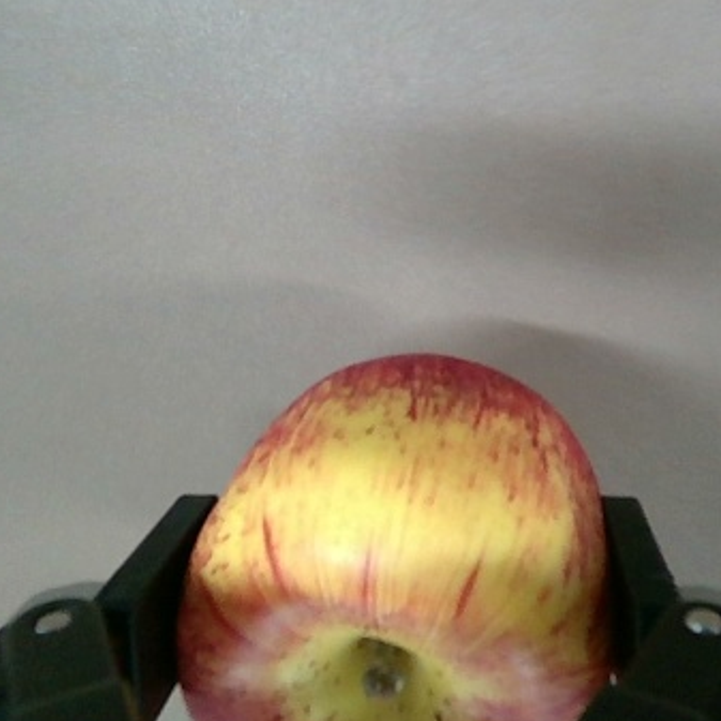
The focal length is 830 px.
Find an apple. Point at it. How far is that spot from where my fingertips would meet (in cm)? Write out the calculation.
Where the fingertips would meet: at (406, 558), depth ≈ 16.4 cm
Apple: at (396, 578), depth ≈ 10.8 cm
Ahead = object depth - fingertip depth = 10.8 - 16.4 = -5.6 cm
Right of the fingertips ≈ 0.2 cm
Down from the fingertips ≈ -1.9 cm
Total distance = √(ahead² + right² + down²) = √((-5.6)² + 0.2² + (-1.9)²) = 5.9 cm
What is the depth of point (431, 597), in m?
0.108
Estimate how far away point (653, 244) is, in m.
0.200
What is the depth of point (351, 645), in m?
0.118
